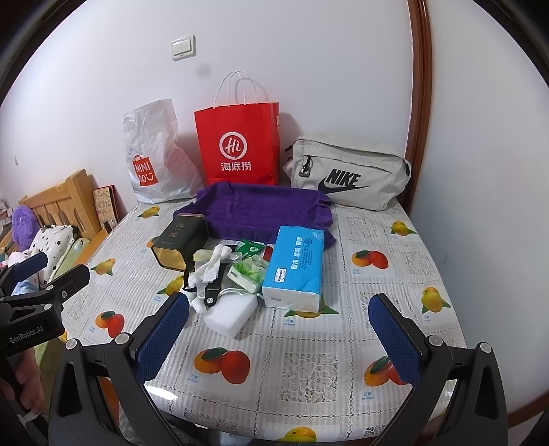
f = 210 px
How far apart are pixel (327,79) and pixel (309,123) in real space, point to point?
[A] 0.060 m [B] 0.120 m [C] 0.085 m [D] 0.170 m
Answer: D
How far is pixel (309,123) from where the picture was taken?
[A] 1.303 m [B] 0.625 m [C] 0.433 m [D] 0.903 m
Answer: B
How far does the camera sit from pixel (252,211)?
[A] 0.848 m [B] 0.563 m
Answer: B
what is distance of pixel (343,304) to the camera
[A] 0.082 m [B] 0.337 m [C] 0.166 m [D] 0.040 m
Answer: B
Estimate the camera's range to pixel (359,196).
[A] 0.556 m [B] 2.346 m [C] 0.270 m [D] 1.142 m
Answer: A
At what distance from the camera does pixel (136,175) appear?
[A] 0.943 m [B] 1.629 m [C] 2.814 m [D] 0.546 m
Answer: D
How far off is pixel (327,79) from whoever took this picture?
[A] 0.528 m [B] 0.186 m [C] 0.263 m [D] 0.373 m
Answer: A
